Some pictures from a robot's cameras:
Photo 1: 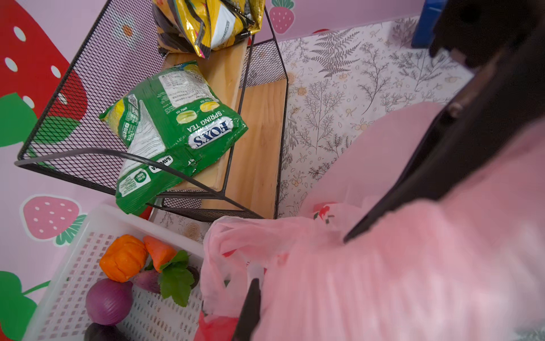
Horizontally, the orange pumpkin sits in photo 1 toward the left.
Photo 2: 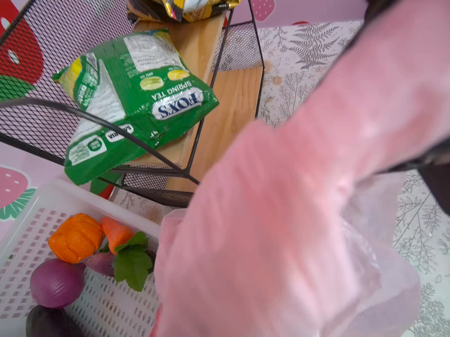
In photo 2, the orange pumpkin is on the left.
